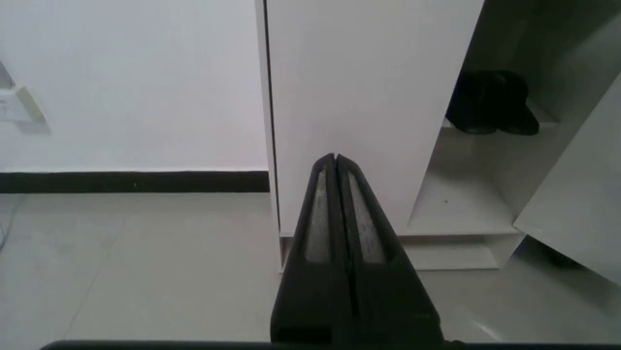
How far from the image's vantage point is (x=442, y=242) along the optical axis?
713mm

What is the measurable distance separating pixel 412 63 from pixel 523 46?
0.38 meters

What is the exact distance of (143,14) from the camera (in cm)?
56.6

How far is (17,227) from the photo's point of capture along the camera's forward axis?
75.8 cm

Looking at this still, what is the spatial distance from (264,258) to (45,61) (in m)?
0.58

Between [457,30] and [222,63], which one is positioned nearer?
[457,30]

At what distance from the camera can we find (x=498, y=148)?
2.218ft

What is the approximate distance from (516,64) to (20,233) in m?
1.14

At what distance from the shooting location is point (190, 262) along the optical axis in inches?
27.39

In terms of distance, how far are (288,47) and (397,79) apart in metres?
0.14

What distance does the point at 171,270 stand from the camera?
0.68 meters

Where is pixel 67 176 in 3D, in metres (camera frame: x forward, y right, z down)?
(0.788, -0.598, -0.007)

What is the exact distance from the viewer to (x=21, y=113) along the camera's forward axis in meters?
0.66

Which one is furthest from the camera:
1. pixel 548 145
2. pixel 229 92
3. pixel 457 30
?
pixel 229 92

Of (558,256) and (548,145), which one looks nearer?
(548,145)

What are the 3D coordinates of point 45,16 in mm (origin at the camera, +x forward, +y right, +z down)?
(565, -466, -288)

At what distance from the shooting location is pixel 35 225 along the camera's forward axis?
764mm

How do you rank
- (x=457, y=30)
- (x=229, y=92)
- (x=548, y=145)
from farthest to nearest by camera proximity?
(x=229, y=92) > (x=548, y=145) > (x=457, y=30)

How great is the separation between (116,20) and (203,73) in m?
0.17

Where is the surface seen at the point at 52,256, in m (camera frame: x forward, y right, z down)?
(0.708, -0.569, 0.171)

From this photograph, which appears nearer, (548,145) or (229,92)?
(548,145)

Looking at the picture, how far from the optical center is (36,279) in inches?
26.43

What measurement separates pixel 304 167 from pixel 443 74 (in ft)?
0.71
